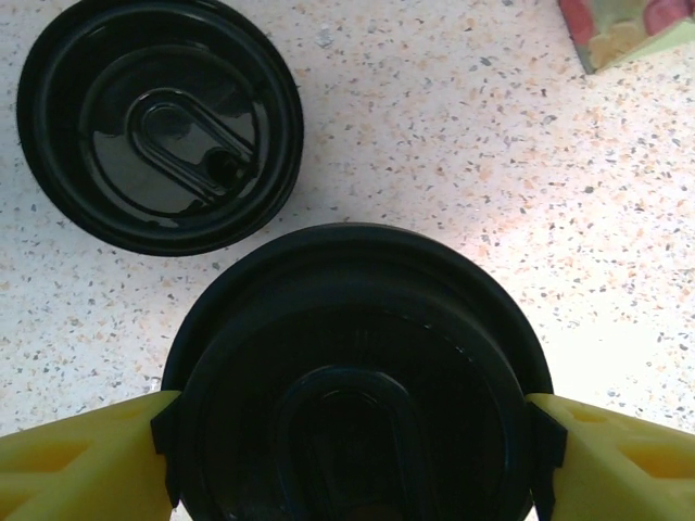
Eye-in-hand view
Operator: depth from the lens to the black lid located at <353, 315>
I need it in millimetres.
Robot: 78 millimetres
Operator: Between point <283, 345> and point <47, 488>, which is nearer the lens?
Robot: point <47, 488>
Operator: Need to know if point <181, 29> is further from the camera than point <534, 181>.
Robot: no
